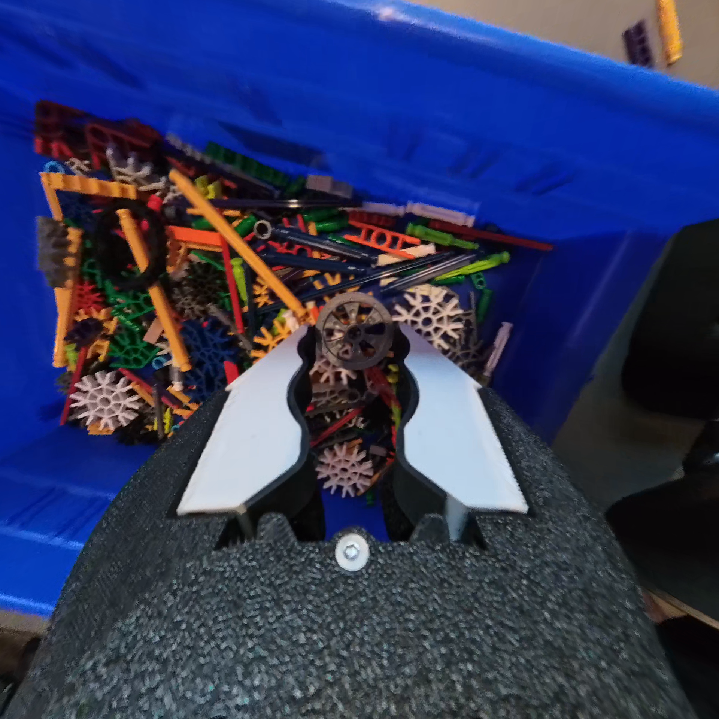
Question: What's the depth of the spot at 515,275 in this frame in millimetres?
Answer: roughly 163 millimeters

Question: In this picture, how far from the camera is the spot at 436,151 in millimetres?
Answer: roughly 94 millimeters

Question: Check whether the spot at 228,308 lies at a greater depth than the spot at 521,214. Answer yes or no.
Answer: yes

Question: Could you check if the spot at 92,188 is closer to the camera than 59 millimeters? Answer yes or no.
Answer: no

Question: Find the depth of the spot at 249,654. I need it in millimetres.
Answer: roughly 41 millimeters

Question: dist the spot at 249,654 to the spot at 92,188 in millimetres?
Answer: roughly 190 millimeters

